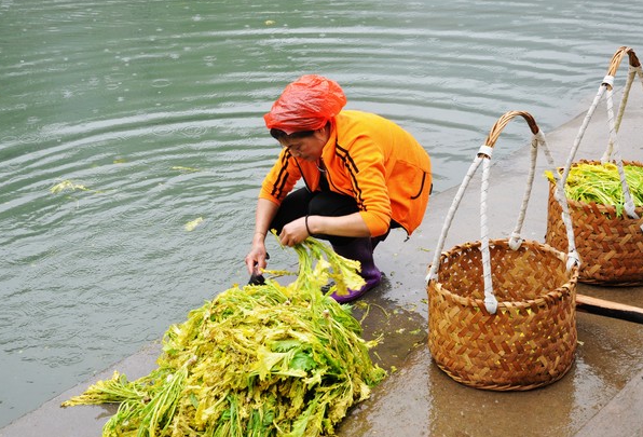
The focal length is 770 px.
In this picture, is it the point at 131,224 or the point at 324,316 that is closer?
the point at 324,316

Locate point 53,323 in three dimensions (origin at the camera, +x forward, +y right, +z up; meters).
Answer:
(3.97, -1.39, -0.54)

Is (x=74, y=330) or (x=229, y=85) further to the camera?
(x=229, y=85)

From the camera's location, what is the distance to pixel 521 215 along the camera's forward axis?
10.2 ft

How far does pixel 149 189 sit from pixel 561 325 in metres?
3.48

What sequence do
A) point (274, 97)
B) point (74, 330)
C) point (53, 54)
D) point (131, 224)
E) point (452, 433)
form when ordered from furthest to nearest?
1. point (53, 54)
2. point (274, 97)
3. point (131, 224)
4. point (74, 330)
5. point (452, 433)

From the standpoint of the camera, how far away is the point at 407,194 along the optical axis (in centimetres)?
354

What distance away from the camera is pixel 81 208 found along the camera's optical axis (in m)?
5.23

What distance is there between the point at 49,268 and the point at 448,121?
360cm

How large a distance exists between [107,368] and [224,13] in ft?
26.9

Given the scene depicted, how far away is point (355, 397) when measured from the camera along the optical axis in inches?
113

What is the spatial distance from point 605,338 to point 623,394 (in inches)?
18.0

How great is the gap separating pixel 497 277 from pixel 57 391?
203cm

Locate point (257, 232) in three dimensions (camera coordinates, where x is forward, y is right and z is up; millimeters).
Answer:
(3612, -303, -66)

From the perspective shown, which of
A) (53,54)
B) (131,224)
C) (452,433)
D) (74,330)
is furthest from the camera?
(53,54)

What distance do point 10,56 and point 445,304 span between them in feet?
24.6

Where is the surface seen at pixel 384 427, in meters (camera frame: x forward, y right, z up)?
(2.71, 0.22, -0.74)

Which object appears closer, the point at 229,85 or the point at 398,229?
the point at 398,229

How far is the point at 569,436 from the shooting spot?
8.52 ft

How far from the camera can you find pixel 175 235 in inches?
191

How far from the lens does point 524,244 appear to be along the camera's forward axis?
3.28 meters

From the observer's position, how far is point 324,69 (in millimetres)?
8064

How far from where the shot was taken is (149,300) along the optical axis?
4.15 m
